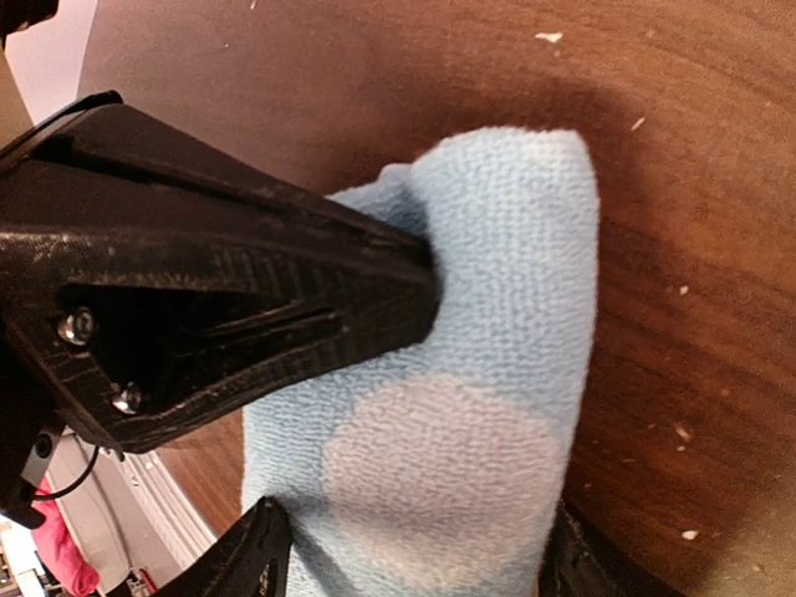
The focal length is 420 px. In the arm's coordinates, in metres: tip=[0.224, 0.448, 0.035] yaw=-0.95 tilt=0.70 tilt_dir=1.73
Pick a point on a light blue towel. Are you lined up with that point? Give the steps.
Light blue towel: pixel (413, 463)
Going straight down, the gripper lands at: (411, 521)
Error right in the image ≈ 0.010 m
Error up in the image ≈ 0.026 m
Image right, in the arm's axes = (cos(yaw), sin(yaw)) = (cos(-0.95), sin(-0.95)) = (0.582, -0.813)
Image up, in the arm's axes = (-sin(yaw), cos(yaw)) = (0.813, 0.582)
Move = error right × image right + error up × image up = 0.010 × (0.582, -0.813) + 0.026 × (0.813, 0.582) = (0.027, 0.007) m
Goal = tip + move = (0.224, 0.448) + (0.027, 0.007) = (0.251, 0.455) m
Length of the move = √(0.027² + 0.007²) = 0.028 m
Lined up (within 0.02 m)? 0.028 ≥ 0.02, so no
